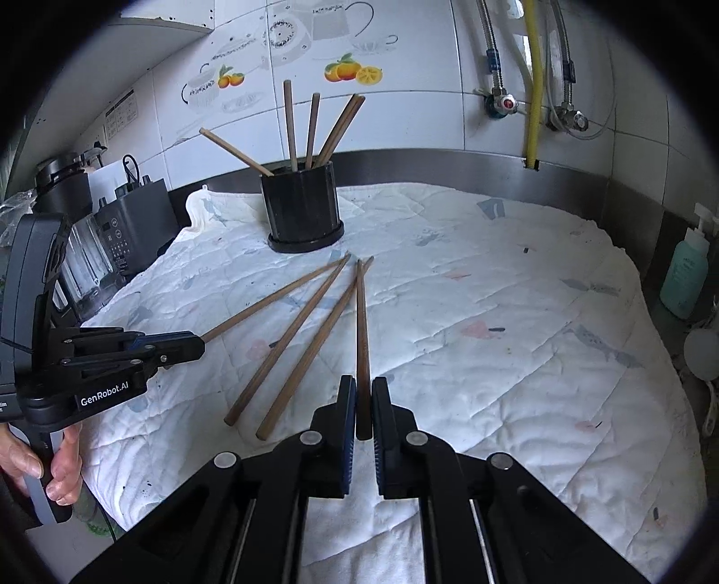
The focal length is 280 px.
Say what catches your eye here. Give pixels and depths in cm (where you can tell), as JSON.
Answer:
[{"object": "dark appliance", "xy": [139, 225], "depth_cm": 37.8}, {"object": "teal soap bottle", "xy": [685, 279]}]

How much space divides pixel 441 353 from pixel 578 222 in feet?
1.288

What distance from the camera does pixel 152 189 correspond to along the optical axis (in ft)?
1.292

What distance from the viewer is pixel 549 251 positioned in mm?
299

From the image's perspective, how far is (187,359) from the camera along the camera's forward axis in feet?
0.554

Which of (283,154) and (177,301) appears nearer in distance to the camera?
(177,301)

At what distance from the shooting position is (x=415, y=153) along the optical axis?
1.282 feet

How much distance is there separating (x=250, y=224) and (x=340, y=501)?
0.490m

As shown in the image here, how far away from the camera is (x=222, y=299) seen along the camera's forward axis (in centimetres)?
28.1

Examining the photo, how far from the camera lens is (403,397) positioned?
0.164 meters

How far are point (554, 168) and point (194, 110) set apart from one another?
0.713 metres

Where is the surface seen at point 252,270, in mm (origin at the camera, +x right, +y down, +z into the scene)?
(-137, -51, 330)

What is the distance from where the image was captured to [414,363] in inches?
7.38

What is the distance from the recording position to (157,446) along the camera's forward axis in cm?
13.9

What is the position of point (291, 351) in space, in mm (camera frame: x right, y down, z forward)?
(-54, 32, 209)

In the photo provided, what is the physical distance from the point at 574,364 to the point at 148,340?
1.026 ft

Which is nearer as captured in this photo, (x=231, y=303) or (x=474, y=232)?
(x=231, y=303)

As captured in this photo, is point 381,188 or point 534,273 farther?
point 381,188
